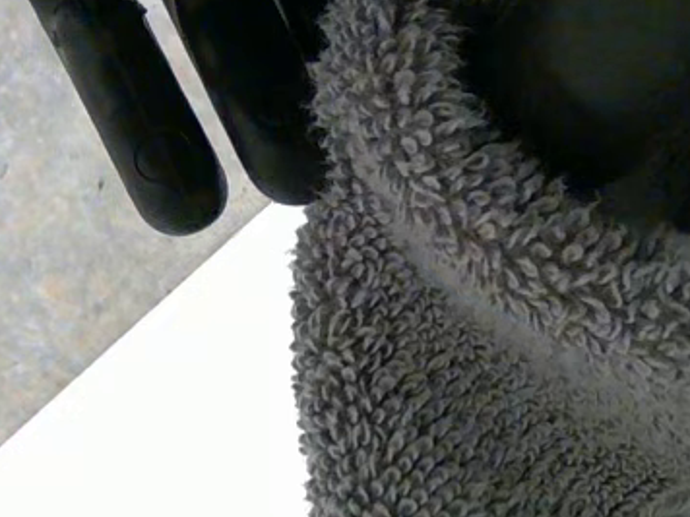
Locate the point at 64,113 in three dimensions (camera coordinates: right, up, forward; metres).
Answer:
(-0.202, 0.106, 0.561)

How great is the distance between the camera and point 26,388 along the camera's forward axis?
1.980 feet

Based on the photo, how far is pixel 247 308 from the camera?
1.736ft

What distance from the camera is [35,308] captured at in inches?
23.24

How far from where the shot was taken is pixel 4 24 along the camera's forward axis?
1.744 ft

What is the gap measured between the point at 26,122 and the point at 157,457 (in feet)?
0.85

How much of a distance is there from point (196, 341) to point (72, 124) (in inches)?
7.27

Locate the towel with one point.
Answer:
(594,438)

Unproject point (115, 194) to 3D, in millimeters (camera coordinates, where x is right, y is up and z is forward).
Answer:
(-173, 49, 588)

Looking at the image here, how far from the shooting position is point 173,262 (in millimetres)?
619

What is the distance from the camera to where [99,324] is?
24.03 inches

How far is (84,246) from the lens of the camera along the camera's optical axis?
0.59 m

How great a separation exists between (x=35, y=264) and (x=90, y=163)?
0.09m

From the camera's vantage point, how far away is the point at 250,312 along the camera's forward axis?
523 millimetres

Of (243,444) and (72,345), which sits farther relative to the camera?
(72,345)

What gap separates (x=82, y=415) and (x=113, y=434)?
5.9 centimetres
